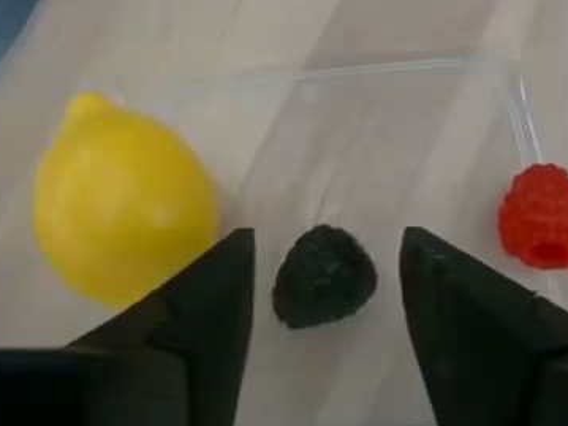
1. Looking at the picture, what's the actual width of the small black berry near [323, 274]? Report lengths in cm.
approx. 2.8 centimetres
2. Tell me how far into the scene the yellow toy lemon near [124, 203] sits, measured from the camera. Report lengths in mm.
approx. 111 millimetres
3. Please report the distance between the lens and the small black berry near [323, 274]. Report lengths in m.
approx. 0.125 metres
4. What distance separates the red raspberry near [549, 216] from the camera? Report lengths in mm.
approx. 124 millimetres
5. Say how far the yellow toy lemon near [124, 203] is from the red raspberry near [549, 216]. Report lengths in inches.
approx. 3.9 inches
